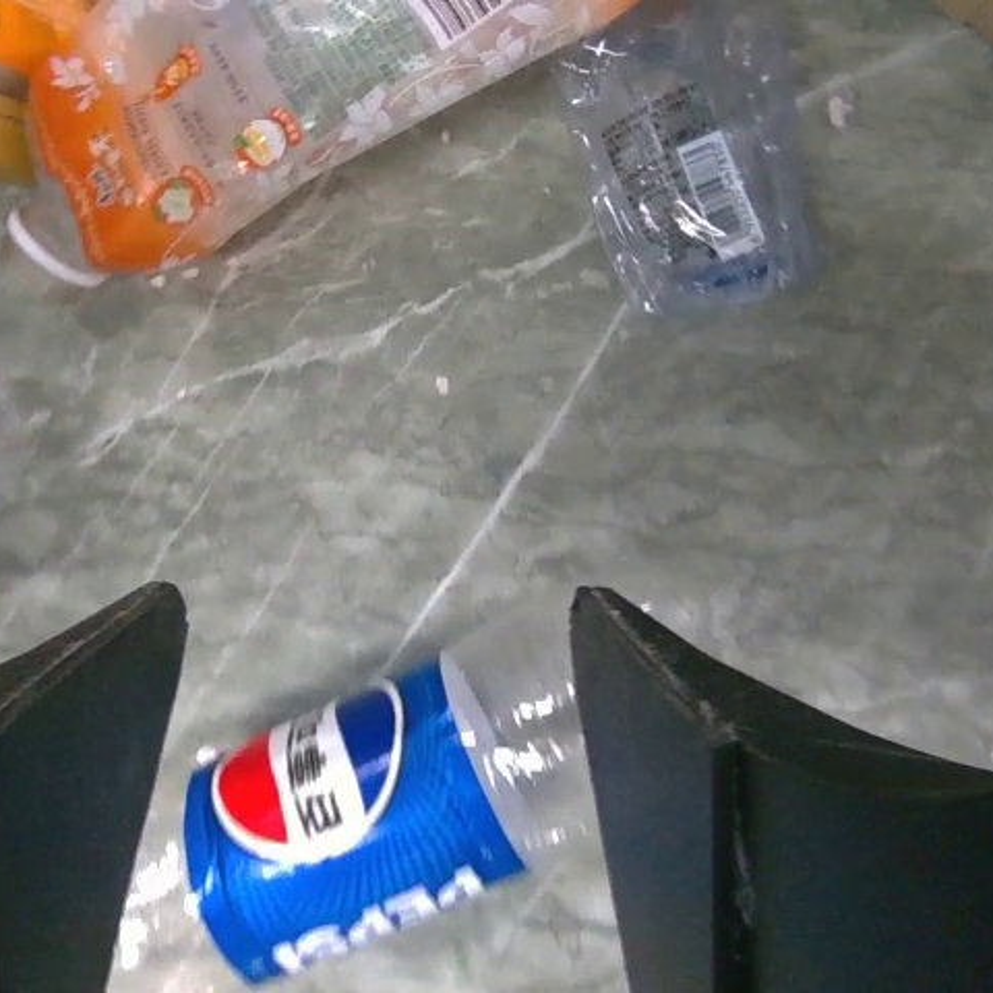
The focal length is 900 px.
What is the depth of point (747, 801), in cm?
7.3
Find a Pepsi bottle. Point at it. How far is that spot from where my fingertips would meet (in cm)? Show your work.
Where the fingertips would meet: at (376, 605), depth ≈ 14.9 cm
Pepsi bottle: at (404, 797), depth ≈ 20.7 cm
Forward = object depth − fingertip depth = 20.7 − 14.9 = 5.8 cm
Right of the fingertips ≈ 0.4 cm
Down from the fingertips ≈ 5.2 cm
Straight-line distance = √(forward² + right² + down²) = √(5.8² + 0.4² + 5.2²) = 7.8 cm
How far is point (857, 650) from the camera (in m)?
0.254
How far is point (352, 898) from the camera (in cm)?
20.9
